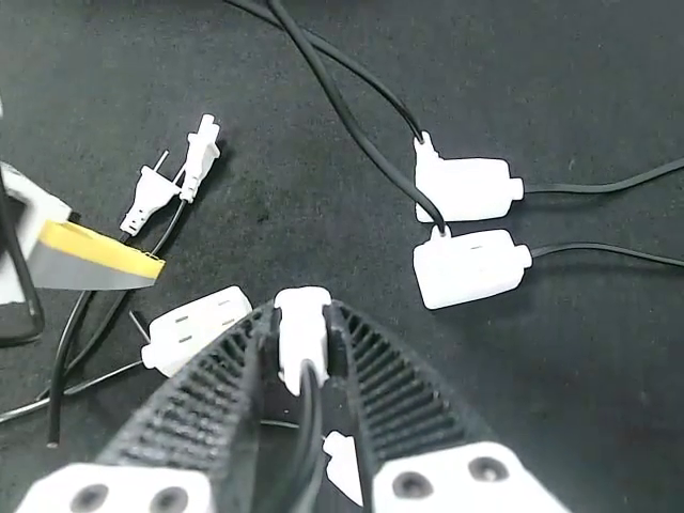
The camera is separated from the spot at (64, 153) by 31 centimetres.
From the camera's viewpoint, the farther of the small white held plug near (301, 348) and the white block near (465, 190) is the white block.
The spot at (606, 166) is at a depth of 27 centimetres.
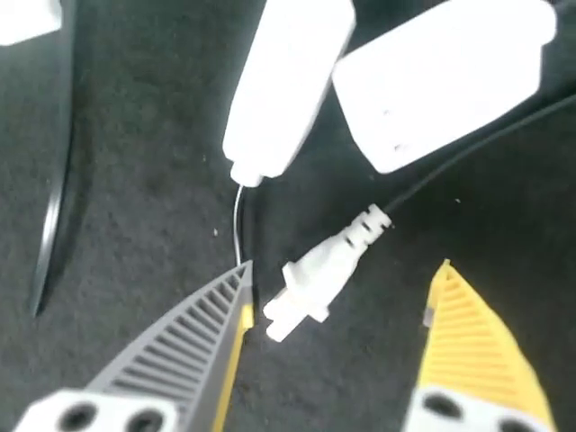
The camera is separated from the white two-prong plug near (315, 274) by 13 centimetres.
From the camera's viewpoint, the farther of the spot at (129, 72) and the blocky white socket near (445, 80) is the spot at (129, 72).
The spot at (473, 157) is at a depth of 13 centimetres.
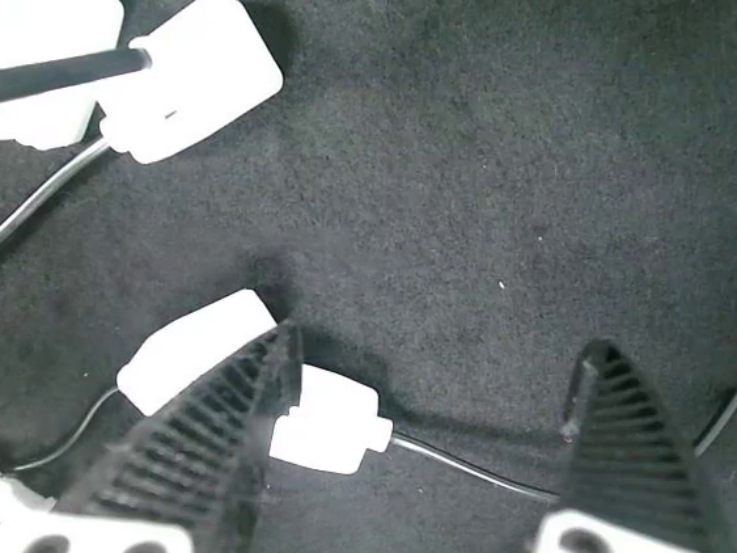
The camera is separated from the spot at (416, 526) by 23 centimetres.
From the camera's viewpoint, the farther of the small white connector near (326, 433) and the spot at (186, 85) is the small white connector near (326, 433).
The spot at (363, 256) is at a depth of 19 centimetres.
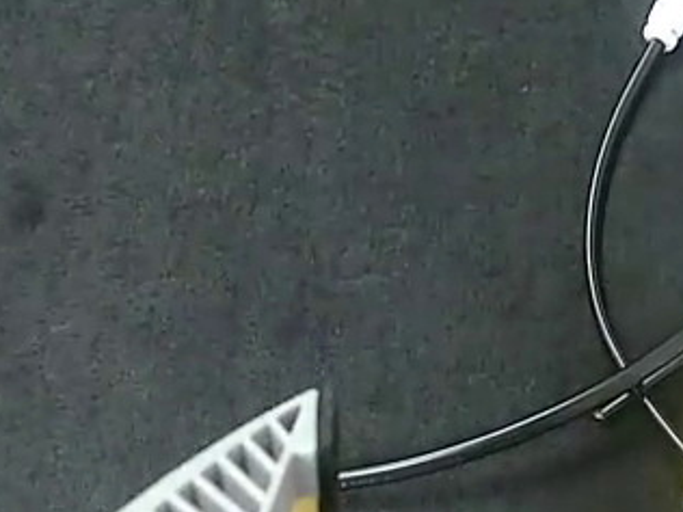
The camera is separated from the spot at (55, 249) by 23 centimetres.
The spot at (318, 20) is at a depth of 24 centimetres.
